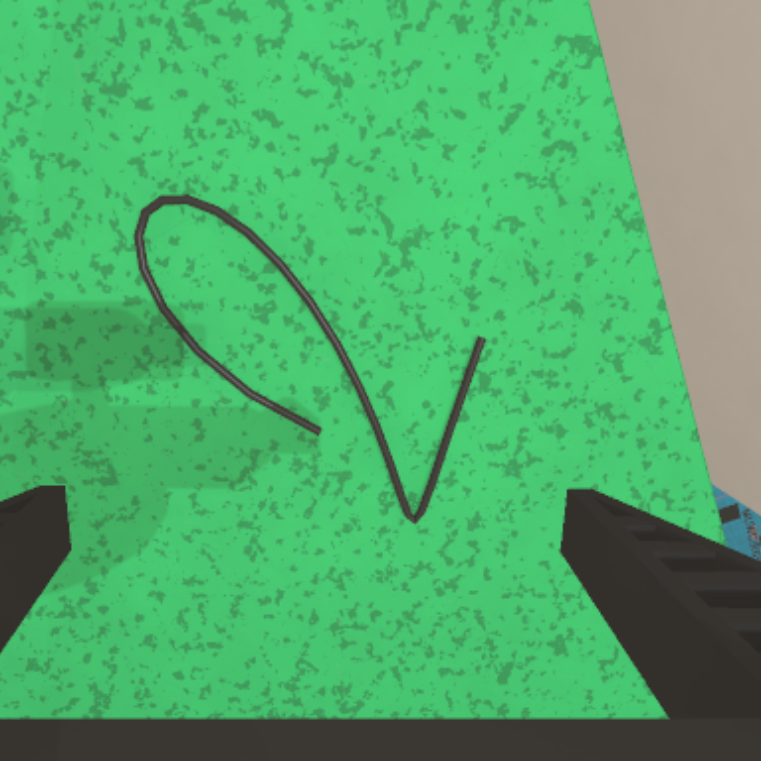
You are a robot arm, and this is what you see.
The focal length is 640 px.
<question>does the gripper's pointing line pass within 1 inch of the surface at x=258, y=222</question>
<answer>no</answer>
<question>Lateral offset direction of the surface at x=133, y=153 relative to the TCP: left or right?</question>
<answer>left</answer>
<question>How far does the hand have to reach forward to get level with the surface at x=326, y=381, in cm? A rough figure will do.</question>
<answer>25 centimeters</answer>
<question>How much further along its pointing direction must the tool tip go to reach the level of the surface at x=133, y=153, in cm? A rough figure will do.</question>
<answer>26 centimeters</answer>
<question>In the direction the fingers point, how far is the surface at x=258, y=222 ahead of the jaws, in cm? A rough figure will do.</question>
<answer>26 centimeters</answer>
